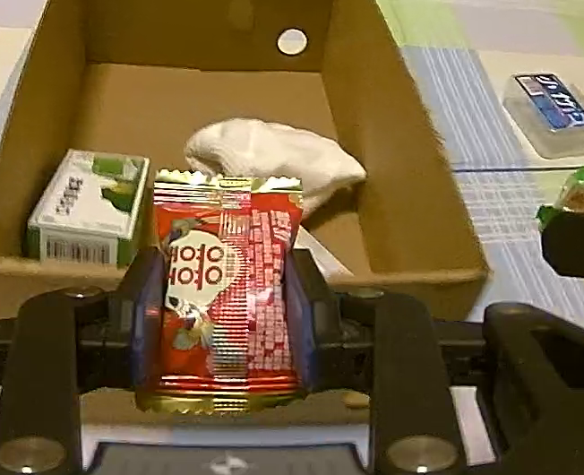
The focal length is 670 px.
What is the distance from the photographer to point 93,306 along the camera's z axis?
0.106 meters

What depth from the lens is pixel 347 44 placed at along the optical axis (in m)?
0.492

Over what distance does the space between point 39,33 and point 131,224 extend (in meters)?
0.125

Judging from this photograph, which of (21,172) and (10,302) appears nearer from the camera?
(10,302)

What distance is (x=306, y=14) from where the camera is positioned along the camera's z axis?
0.533 m

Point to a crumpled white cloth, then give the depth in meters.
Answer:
[276, 155], 0.431 meters

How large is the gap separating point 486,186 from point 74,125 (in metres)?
0.328

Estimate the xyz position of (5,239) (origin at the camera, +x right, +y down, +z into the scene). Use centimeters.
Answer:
(-13.3, 0.5, 29.4)

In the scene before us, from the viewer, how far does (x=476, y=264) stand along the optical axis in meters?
0.284

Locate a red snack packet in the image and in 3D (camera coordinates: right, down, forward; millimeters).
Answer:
[225, 295], at (-15, 13, 149)

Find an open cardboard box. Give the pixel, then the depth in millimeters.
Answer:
(389, 71), 402 millimeters

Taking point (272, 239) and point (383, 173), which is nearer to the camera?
point (272, 239)

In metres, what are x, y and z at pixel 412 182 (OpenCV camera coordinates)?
(0.066, -0.029, 0.364)

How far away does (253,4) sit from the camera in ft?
1.704

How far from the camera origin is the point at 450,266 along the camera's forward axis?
1.014 ft

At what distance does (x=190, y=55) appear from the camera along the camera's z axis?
0.550m

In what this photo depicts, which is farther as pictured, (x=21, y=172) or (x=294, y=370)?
(x=21, y=172)

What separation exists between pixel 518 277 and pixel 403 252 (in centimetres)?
13.0

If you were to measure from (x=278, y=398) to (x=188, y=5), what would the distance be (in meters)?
0.441

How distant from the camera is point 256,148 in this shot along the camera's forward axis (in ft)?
1.426
